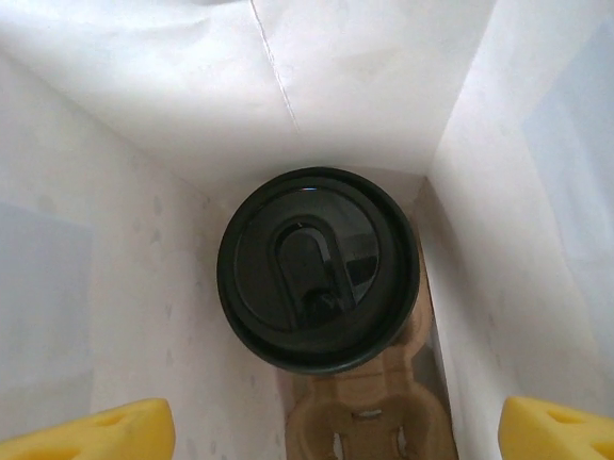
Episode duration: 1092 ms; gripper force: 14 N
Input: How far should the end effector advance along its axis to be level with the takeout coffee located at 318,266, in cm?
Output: 7.9 cm.
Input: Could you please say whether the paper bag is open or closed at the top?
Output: The bag is open, so its inside can be seen from above.
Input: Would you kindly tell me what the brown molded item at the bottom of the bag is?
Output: It appears to be a cardboard drink carrier.
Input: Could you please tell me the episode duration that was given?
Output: 1092 ms
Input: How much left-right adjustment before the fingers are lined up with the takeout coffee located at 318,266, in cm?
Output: 0.6 cm to the left.
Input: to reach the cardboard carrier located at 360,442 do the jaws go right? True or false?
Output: True.
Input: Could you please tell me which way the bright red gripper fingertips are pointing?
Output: The fingertips are yellow, pointing inward.
